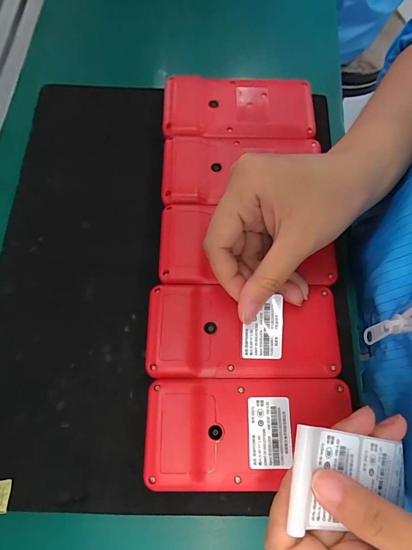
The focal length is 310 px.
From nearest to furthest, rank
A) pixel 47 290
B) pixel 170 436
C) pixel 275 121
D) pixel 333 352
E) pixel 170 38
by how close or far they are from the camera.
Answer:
1. pixel 170 436
2. pixel 333 352
3. pixel 47 290
4. pixel 275 121
5. pixel 170 38

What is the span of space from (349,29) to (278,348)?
704mm

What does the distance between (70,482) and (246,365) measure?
127 mm

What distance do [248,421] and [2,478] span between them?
15.0 centimetres

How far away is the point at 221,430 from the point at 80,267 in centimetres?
15.3

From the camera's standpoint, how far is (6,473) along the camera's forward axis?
0.170m

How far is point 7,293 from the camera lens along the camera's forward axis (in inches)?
8.90

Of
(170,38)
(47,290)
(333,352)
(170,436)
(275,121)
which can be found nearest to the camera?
(170,436)

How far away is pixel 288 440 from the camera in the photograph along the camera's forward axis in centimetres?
16.2

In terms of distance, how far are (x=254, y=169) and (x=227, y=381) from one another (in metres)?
0.117

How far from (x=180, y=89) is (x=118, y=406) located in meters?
0.256

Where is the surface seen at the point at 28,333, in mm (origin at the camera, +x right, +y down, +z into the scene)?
(-120, 42, 212)

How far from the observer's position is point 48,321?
0.708ft

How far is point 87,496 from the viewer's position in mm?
164

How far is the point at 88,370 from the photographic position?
7.84 inches

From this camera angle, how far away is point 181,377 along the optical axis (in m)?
0.181

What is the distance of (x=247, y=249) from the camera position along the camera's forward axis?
0.203m

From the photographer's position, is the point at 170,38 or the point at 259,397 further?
the point at 170,38

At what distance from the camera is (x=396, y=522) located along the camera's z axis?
100 millimetres

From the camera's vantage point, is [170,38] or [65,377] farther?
[170,38]

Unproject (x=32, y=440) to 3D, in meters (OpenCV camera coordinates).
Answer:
(-0.107, 0.102, 0.179)

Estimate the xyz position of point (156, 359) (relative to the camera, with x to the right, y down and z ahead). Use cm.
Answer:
(-3.0, 5.2, 18.4)

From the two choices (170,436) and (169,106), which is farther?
(169,106)
